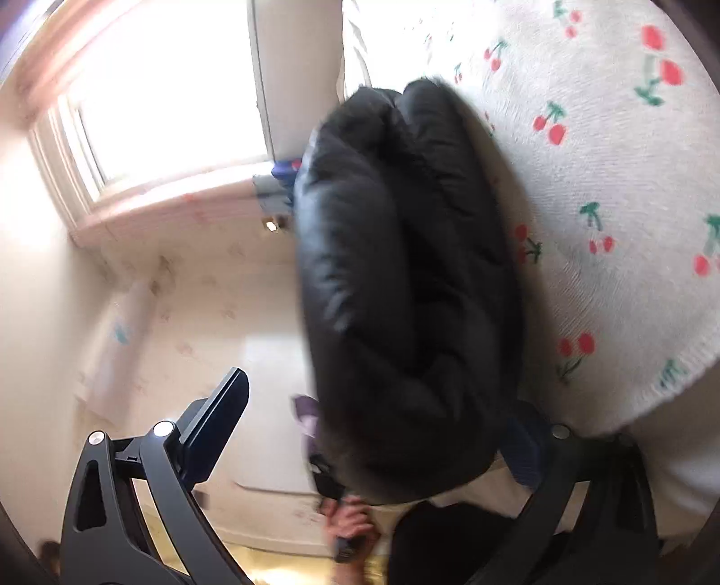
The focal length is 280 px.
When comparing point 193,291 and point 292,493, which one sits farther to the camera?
point 193,291

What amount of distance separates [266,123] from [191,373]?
141.3 cm

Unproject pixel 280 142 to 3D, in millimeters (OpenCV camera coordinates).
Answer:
(-378, -746, 1175)

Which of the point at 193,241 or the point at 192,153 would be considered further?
the point at 193,241

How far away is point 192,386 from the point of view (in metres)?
1.31

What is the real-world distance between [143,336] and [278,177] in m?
1.42

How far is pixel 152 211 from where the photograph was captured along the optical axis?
134.3 centimetres

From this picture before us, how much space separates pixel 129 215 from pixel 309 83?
1.42m

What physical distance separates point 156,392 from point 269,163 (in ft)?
4.82

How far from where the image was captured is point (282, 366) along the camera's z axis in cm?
142.8

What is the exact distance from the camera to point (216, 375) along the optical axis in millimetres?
1373

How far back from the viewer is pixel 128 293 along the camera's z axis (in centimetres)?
144.1

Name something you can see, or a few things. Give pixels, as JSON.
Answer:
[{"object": "window", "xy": [171, 90]}, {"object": "cherry-print bed cover", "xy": [607, 157]}, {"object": "bunched jacket", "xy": [406, 278]}]

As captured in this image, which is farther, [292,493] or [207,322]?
[207,322]

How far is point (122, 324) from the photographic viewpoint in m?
1.32

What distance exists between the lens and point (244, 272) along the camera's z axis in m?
1.88

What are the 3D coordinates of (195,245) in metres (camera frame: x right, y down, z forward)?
(-1.170, -0.364, 1.747)

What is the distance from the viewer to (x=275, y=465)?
1.09 metres
